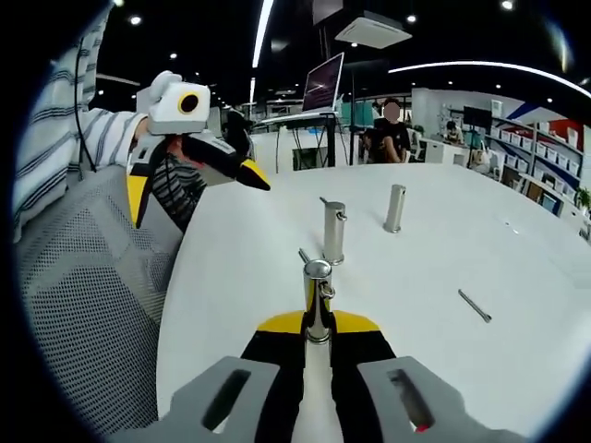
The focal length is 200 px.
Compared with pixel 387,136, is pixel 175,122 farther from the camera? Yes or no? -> No.
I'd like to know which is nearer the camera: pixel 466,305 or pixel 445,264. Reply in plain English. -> Pixel 466,305 is nearer the lens.
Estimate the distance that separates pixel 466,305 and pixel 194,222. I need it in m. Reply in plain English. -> Around 0.400 m, point to point.
